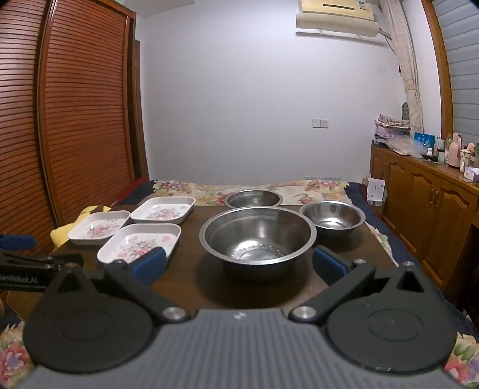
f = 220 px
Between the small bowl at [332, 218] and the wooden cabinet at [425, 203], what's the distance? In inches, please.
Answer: 50.2 in.
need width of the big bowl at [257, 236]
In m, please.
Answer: 0.148 m.
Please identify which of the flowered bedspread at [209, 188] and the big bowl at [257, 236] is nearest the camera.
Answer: The big bowl.
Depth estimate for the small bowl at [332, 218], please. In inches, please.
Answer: 17.5 in.
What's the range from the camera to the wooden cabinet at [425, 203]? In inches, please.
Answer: 44.6 in.
